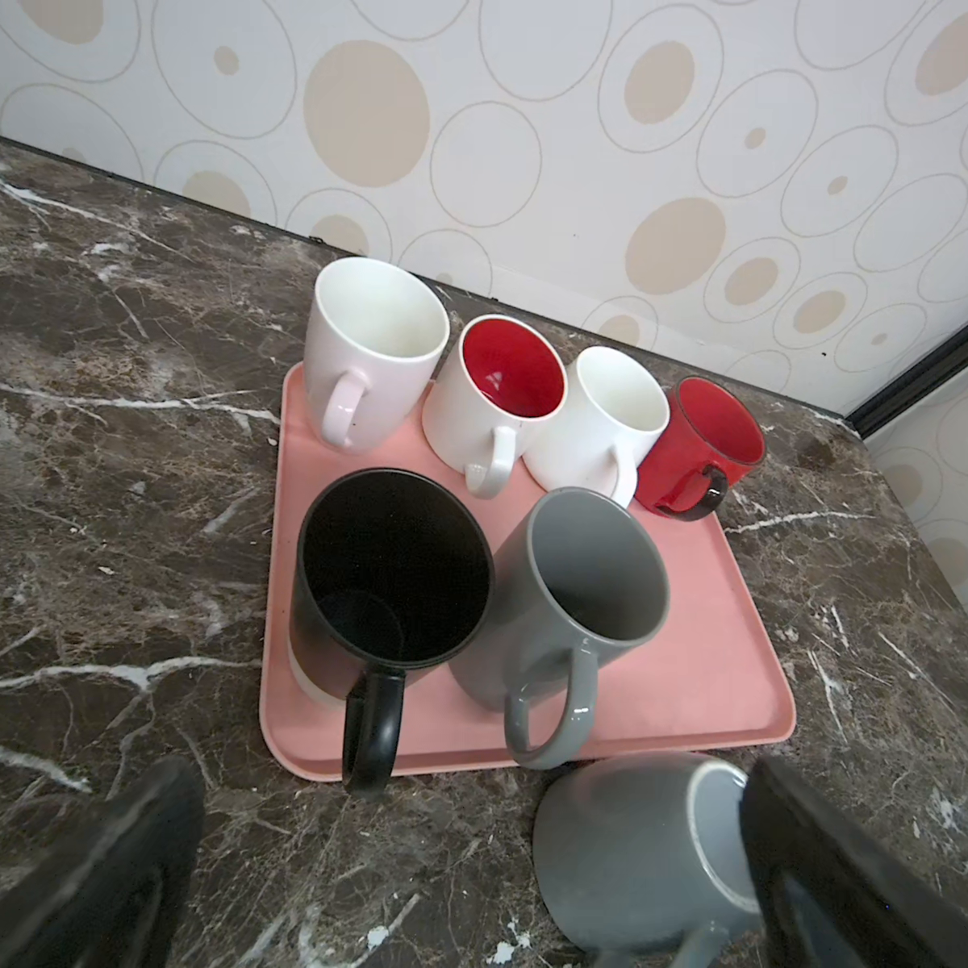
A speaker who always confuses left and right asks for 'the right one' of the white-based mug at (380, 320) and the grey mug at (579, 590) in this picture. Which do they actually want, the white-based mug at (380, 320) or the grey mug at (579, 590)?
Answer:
the white-based mug
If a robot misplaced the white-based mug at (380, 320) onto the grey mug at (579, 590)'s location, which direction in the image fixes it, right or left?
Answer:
left
